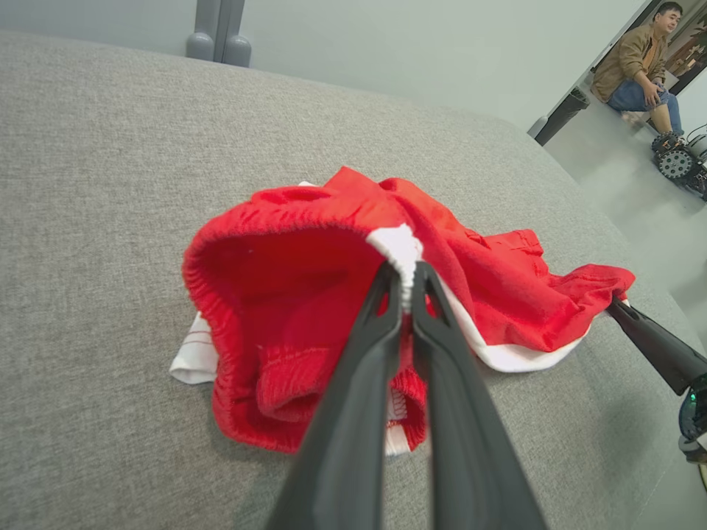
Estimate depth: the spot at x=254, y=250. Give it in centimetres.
12.9 cm.

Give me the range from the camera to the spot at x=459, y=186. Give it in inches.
13.1 in.

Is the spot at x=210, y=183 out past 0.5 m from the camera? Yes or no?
No.

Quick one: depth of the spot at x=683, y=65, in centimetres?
271.5 cm.

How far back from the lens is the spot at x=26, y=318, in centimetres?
14.8 cm.

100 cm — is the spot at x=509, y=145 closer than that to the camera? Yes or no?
Yes.

